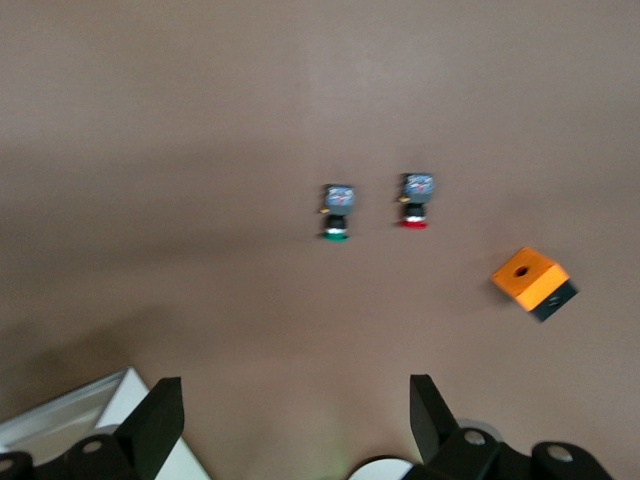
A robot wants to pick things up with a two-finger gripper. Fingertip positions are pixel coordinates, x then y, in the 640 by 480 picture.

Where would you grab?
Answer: [[392, 221], [435, 176]]

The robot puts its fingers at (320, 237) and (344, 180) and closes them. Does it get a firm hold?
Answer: Yes

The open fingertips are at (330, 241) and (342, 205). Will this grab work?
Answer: No

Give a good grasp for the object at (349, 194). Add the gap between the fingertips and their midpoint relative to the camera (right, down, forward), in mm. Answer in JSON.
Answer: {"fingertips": [[317, 210], [355, 211]], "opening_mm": 55, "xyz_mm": [20, -44, 557]}

